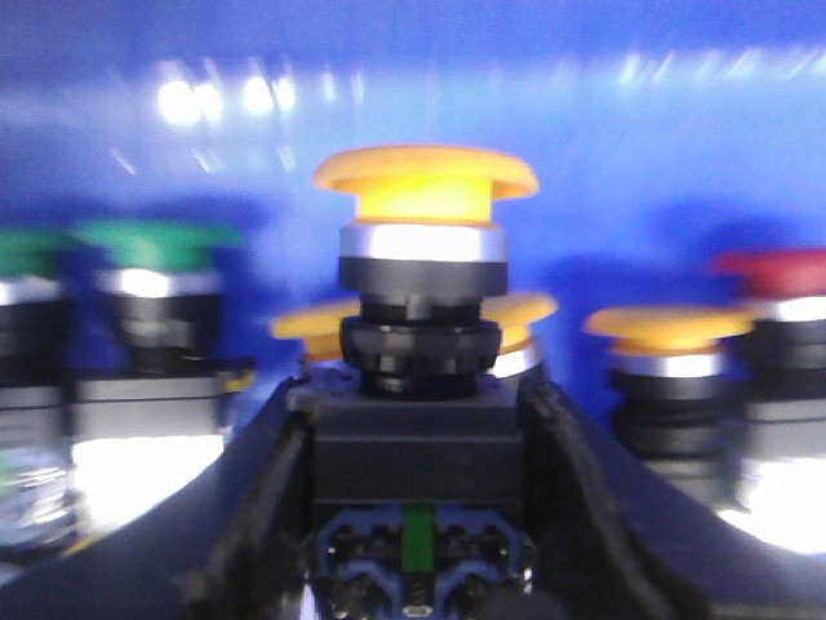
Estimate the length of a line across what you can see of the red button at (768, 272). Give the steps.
Actual size ~ 1.3 cm
Edges: (768, 251), (770, 297)
Size in the image = sqrt((770 - 768)**2 + (297 - 251)**2) = 46 px
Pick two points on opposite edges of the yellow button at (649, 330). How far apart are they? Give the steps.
Actual size ~ 4.4 cm
Edges: (586, 330), (749, 330)
Size in the image = 749 - 586 = 163 px
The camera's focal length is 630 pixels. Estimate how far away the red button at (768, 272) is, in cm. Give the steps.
Depth = focal length * actual size / size in the image = 630 * 1.3 / 46 = 17.8 cm
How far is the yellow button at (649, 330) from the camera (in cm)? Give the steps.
Depth = focal length * actual size / size in the image = 630 * 4.4 / 163 = 17.0 cm
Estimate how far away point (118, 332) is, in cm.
17.0
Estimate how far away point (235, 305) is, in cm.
19.7
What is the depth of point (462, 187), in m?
0.105
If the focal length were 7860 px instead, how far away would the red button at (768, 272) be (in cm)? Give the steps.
Depth = focal length * actual size / size in the image = 7860 * 1.3 / 46 = 222.1 cm
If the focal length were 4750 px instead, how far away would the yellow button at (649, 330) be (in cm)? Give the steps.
Depth = focal length * actual size / size in the image = 4750 * 4.4 / 163 = 128.2 cm
